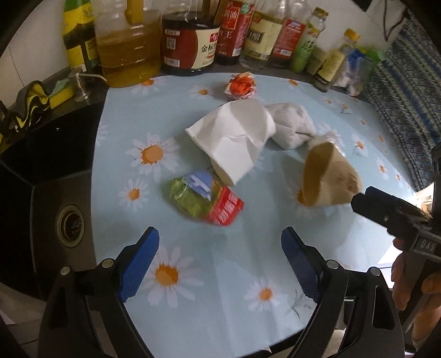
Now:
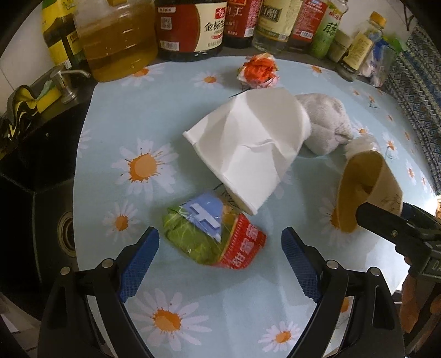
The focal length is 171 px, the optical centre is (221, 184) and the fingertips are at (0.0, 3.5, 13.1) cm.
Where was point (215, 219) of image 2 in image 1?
[207, 186]
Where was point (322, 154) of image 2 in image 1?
[288, 148]
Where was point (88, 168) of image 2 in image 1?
[106, 155]
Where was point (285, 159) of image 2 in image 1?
[255, 148]
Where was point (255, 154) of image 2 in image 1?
[235, 143]
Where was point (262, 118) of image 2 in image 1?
[240, 120]
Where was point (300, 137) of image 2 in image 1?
[266, 132]
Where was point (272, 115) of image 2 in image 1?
[247, 118]
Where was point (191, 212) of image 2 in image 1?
[190, 181]
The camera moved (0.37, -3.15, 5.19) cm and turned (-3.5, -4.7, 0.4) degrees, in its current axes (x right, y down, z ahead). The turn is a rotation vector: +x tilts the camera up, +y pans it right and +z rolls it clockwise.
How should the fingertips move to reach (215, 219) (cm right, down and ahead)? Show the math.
Match in image 1: (207, 186)
Lens distortion: small
With the camera's turn undone = (207, 186) rotated by (3.5, 4.7, -0.4) degrees = (221, 176)
Disparity in y = 176 - 219 = -43 px
Pixels from centre = 176 - 184 = -8 px
Depth = (focal length * move down - pixels from centre * move ahead) / disparity = (171 * (-3.15) - (-8) * 5.19) / (-43) = (-538.65 - (-41.52)) / (-43) = -497.13 / (-43) = 11.6 cm
Right of the camera = (x - centre x) * depth / focal length = (215 - 221) * 11.6 / 171 = -0.4 cm
Down from the camera = (y - centre y) * depth / focal length = (219 - 184) * 11.6 / 171 = 2.4 cm
From the fingertips = (right, down, depth) - fingertips = (-0.4, 2.4, 11.6) - (0.0, 3.5, 13.1) = (-0.4, -1.1, -1.5) cm
Between the fingers? maybe
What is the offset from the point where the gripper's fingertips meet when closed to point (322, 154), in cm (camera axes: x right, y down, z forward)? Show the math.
Match in image 1: (288, 148)
Lens distortion: noticeable, but triangulation still works here
With the camera's turn undone = (288, 148) rotated by (3.5, 4.7, -0.4) degrees = (306, 135)
Disparity in y = 135 - 154 = -19 px
Pixels from centre = 135 - 184 = -49 px
Depth = (focal length * move down - pixels from centre * move ahead) / disparity = (171 * (-3.15) - (-49) * 5.19) / (-19) = (-538.65 - (-254.31)) / (-19) = -284.34 / (-19) = 15.0 cm
Right of the camera ~ 10.3 cm
Down from the camera ~ -3.0 cm
From the fingertips = (right, down, depth) - fingertips = (10.3, -3.0, 15.0) - (0.0, 3.5, 13.1) = (10.3, -6.5, 1.9) cm
Between the fingers? no
